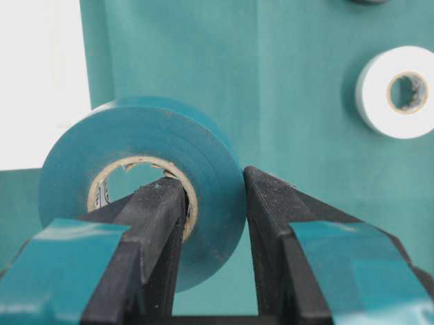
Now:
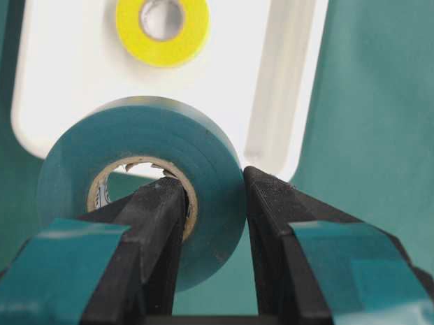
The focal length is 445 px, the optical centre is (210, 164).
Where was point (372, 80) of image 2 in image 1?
[155, 29]
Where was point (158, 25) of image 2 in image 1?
out of view
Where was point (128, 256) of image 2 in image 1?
on the gripper
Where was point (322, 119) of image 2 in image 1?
[120, 77]
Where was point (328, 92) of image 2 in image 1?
[118, 50]
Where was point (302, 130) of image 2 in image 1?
[86, 93]
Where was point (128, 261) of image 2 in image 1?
on the gripper
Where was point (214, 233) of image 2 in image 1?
moved
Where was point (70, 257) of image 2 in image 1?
on the gripper
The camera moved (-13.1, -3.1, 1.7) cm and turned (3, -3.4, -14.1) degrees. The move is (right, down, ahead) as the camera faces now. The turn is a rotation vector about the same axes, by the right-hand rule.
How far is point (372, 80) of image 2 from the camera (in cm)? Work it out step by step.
Same point in image 1: (155, 29)
Lens distortion: small
With the camera's turn undone = (155, 29) rotated by (-3, 3.4, 14.1) degrees = (213, 48)
Parallax in x = 213 - 372 = -159 px
Pixels from centre = 213 - 210 = 3 px
Depth = (focal length * move right - pixels from centre * move ahead) / parallax = (445 * (-13.1) - 3 * 1.7) / (-159) = (-5829.5 - 5.1) / (-159) = -5834.6 / (-159) = 36.7 cm
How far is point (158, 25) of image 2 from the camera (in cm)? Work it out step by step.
Same point in image 1: out of view, so can't triangulate
Depth by eye ≈ 36.9 cm
